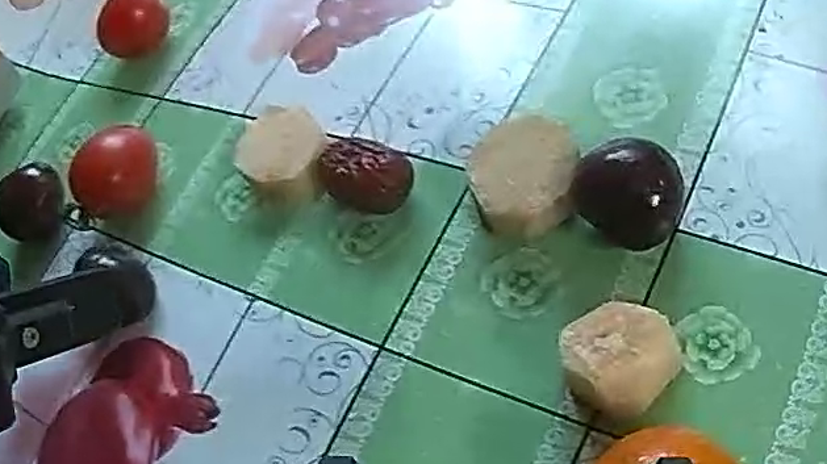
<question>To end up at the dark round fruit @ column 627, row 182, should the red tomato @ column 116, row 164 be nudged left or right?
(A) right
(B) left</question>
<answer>A</answer>
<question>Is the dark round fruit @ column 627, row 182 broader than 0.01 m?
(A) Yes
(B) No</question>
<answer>A</answer>
